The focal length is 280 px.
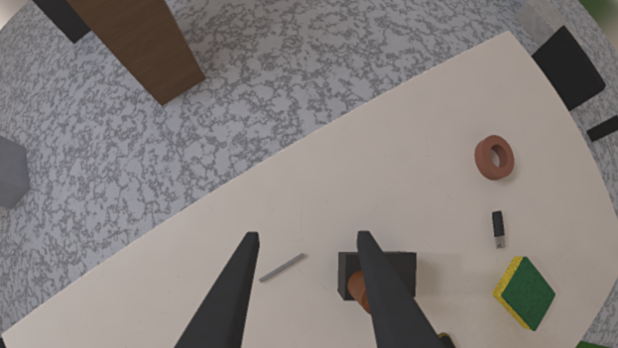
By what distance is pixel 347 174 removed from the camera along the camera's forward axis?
318mm

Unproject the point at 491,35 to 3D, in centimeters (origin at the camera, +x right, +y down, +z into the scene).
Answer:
(133.4, -101.4, 154.8)

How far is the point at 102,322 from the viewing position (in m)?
0.264

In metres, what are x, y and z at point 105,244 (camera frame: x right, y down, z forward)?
(-1.079, 0.373, 1.168)

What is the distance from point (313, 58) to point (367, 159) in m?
1.268

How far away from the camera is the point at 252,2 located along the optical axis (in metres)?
1.546

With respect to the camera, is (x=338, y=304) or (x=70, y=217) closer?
(x=338, y=304)

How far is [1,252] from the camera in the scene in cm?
109.5

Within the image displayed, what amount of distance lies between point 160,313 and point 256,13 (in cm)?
171.9

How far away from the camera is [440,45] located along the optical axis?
149.1 cm

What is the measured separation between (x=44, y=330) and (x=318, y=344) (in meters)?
0.444

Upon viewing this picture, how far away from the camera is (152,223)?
120.5 centimetres

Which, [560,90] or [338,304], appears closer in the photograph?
[338,304]

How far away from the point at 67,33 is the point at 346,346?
2.567 metres

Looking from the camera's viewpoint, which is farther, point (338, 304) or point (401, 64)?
point (401, 64)

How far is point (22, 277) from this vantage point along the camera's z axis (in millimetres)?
1072

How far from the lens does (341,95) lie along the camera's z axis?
1.378m
